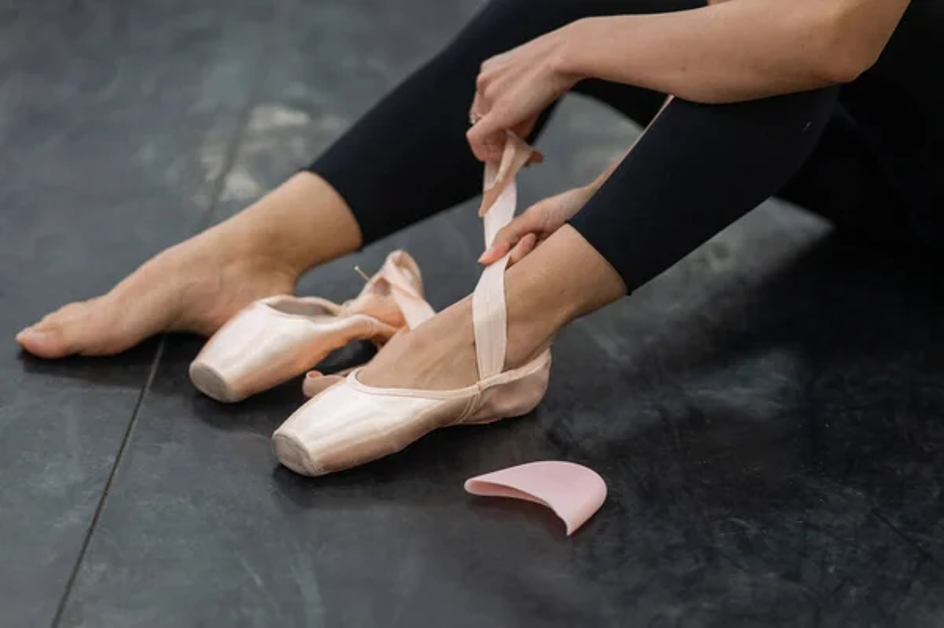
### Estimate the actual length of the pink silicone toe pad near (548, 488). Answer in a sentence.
It comes to about 0.10 m.

